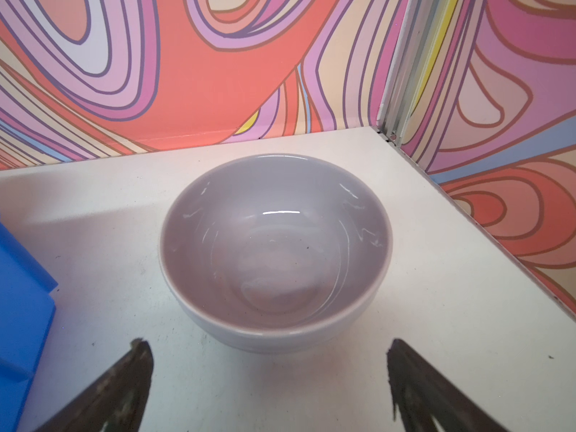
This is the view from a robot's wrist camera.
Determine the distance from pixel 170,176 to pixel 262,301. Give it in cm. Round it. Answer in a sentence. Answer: I get 21 cm.
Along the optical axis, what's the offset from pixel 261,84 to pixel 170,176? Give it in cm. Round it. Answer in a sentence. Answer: I'd say -6 cm.
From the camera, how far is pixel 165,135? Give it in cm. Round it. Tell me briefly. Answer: About 38 cm from the camera.
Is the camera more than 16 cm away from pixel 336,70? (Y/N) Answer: Y
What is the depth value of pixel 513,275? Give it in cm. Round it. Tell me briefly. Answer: Close to 22 cm.
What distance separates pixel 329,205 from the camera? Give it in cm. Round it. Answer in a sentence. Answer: It's about 22 cm away.
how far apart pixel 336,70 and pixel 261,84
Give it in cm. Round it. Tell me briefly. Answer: Around 12 cm.
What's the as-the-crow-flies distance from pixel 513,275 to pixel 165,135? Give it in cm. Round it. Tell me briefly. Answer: About 46 cm, straight-line.
